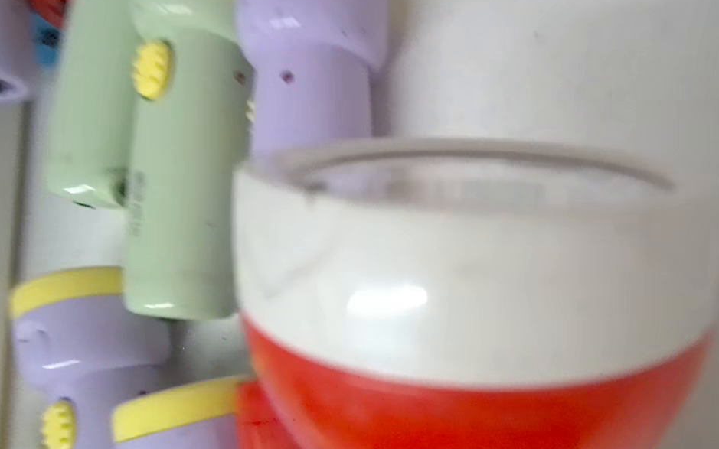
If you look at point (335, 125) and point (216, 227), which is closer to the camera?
point (335, 125)

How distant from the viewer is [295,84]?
0.158m

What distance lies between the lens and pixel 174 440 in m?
0.151

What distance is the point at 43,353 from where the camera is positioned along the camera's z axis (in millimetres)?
187

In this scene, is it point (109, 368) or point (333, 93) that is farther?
point (109, 368)

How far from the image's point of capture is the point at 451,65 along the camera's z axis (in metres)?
0.172

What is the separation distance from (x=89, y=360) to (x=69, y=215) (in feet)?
0.323

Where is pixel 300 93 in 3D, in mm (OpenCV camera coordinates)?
(-14, -33, 157)

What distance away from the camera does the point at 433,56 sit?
6.94 inches

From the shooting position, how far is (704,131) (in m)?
0.127

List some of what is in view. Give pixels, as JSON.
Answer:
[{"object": "red flashlight", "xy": [469, 412]}]

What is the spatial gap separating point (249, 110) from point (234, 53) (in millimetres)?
18

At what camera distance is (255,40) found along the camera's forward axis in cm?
16.7

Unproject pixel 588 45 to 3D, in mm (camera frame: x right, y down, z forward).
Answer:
(67, -48, 149)

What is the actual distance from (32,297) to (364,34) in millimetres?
134

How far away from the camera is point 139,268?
0.181 meters

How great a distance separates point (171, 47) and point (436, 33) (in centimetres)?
8.5

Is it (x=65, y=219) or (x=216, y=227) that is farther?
(x=65, y=219)
